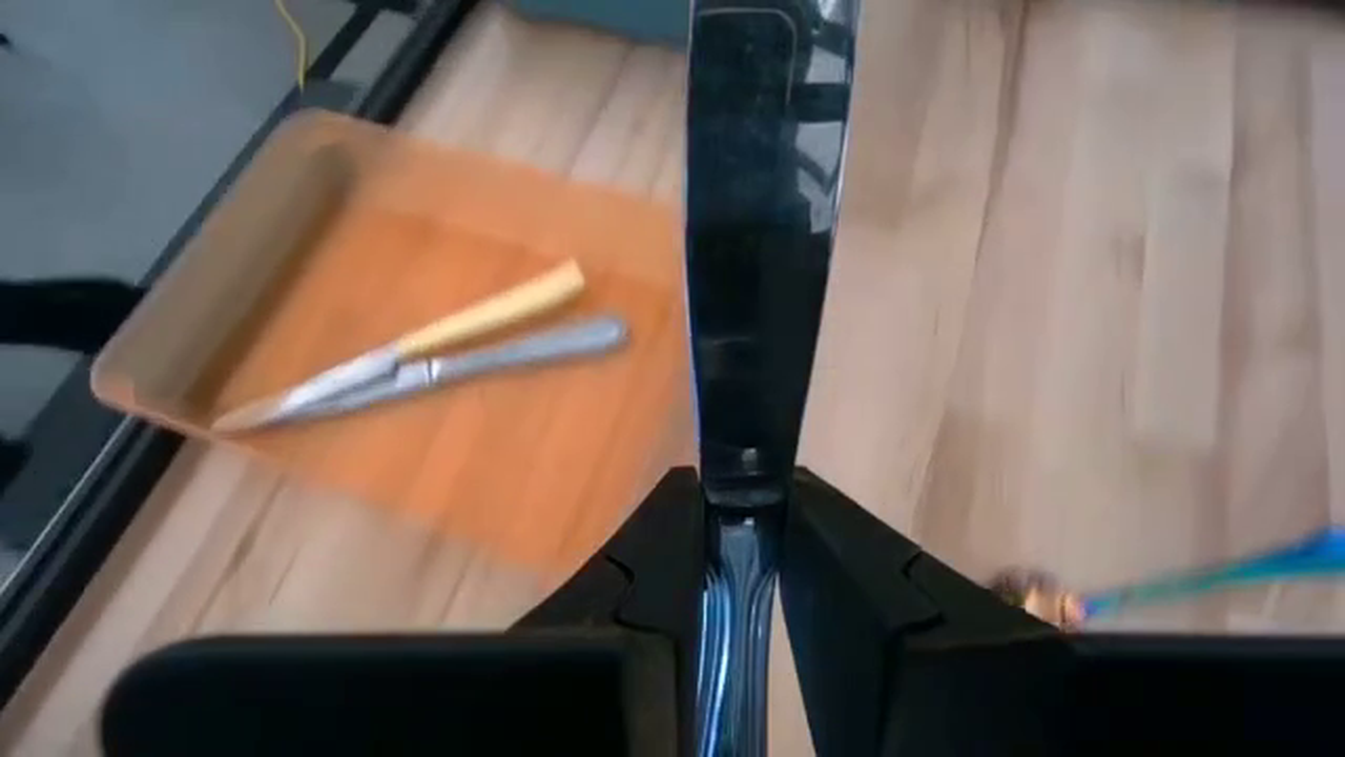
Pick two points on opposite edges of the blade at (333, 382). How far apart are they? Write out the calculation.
True size ≈ 9.9 cm
Edges: (223, 430), (395, 356)
Size in the image = √((395 - 223)² + (430 - 356)²) = 187 px
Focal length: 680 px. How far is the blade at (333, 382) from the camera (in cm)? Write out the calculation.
Distance from the camera = focal length · true size / size in the image = 680 · 9.9 / 187 = 36.0 cm
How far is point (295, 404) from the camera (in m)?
0.37
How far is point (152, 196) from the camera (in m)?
1.55
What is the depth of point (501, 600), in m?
0.33
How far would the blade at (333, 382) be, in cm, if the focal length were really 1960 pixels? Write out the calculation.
Distance from the camera = focal length · true size / size in the image = 1960 · 9.9 / 187 = 103.8 cm
